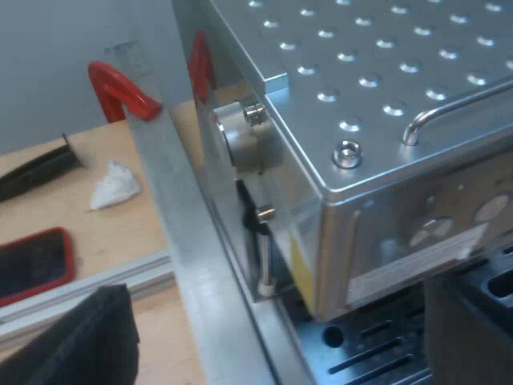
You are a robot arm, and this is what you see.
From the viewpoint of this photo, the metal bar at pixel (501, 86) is 17 cm away.
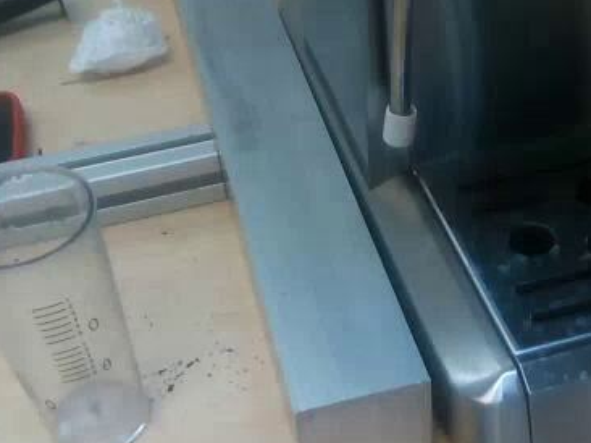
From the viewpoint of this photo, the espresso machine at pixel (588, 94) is 42 cm away.
